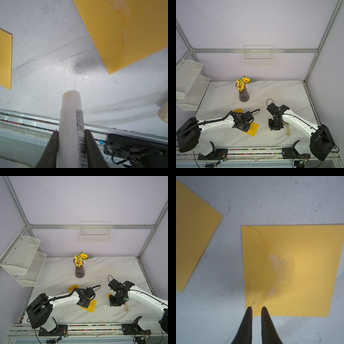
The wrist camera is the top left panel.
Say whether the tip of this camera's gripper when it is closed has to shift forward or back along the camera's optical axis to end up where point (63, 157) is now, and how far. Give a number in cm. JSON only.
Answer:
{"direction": "back", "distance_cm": 3.3}

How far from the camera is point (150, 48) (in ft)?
0.415

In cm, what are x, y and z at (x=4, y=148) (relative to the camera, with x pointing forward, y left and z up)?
(34.7, 32.5, -24.8)

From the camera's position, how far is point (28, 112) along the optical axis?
0.702 ft

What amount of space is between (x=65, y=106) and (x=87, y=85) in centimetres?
7.5

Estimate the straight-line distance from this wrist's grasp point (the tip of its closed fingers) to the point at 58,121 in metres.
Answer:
0.139

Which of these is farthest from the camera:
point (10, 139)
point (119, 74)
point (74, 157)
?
point (10, 139)

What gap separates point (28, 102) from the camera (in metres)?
0.195

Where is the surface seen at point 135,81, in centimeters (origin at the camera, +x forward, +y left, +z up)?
(15.2, -7.4, 0.4)

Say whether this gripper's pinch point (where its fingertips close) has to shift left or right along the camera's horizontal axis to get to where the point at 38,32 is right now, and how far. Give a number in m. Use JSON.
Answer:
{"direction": "left", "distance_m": 0.050}

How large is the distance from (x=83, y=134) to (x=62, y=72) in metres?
0.098

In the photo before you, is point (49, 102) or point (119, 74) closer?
point (119, 74)

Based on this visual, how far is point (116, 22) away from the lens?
4.45 inches

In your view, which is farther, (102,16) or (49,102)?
(49,102)

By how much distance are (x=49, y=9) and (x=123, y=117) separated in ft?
0.667

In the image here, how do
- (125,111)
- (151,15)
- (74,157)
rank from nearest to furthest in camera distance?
(74,157) → (151,15) → (125,111)

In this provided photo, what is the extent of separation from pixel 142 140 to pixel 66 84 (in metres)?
0.197

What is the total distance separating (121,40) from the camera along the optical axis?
4.82 inches

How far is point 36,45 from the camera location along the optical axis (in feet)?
0.433

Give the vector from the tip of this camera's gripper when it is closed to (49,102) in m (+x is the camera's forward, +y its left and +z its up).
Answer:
(0.094, 0.058, 0.014)

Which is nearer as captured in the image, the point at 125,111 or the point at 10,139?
the point at 125,111

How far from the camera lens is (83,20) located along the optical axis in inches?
4.48

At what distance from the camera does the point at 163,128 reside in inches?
7.81

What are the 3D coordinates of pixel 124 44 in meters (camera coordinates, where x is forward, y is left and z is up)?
(0.125, -0.049, 0.045)

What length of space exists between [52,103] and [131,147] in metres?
0.188

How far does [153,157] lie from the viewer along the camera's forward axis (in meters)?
0.203

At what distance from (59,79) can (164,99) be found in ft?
0.550
